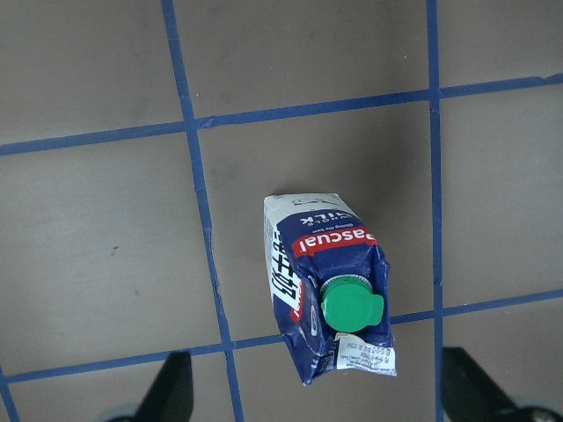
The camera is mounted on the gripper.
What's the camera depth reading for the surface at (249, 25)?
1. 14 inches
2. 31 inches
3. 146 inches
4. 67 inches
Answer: 1
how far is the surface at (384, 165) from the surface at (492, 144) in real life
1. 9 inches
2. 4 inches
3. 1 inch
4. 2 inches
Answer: 2
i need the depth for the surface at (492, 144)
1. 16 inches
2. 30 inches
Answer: 1
